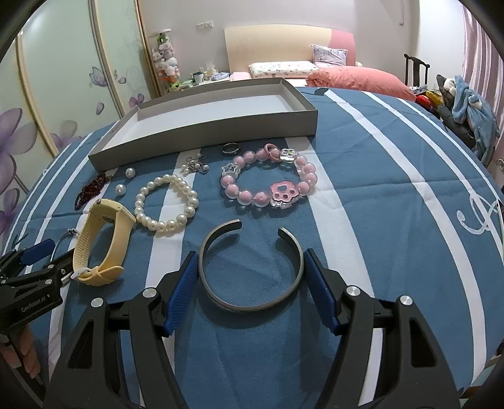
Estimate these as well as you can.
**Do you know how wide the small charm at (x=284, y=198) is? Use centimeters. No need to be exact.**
2 cm.

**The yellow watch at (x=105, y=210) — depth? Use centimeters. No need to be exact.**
14 cm.

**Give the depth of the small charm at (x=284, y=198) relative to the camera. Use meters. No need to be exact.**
0.15 m.

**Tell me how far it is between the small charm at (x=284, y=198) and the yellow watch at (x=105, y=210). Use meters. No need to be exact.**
0.16 m.

